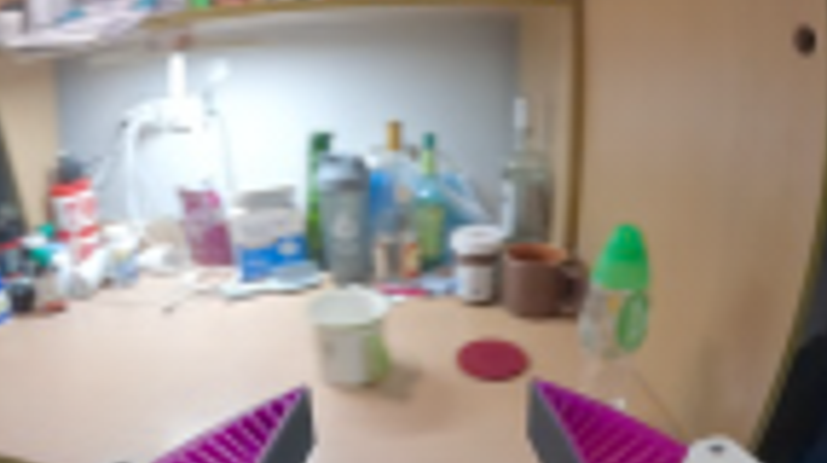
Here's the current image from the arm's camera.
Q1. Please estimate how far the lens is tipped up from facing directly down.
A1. 71 deg.

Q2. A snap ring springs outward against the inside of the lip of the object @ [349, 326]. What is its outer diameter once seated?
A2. 9.1 centimetres.

